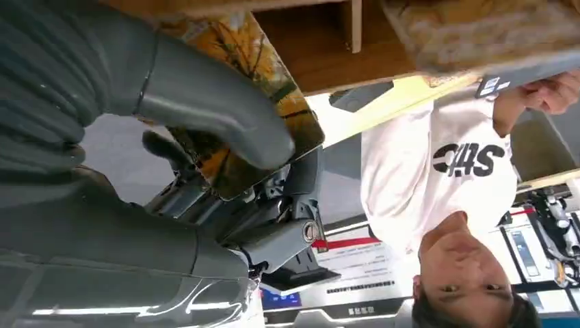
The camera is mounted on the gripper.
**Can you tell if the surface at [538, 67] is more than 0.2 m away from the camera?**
yes

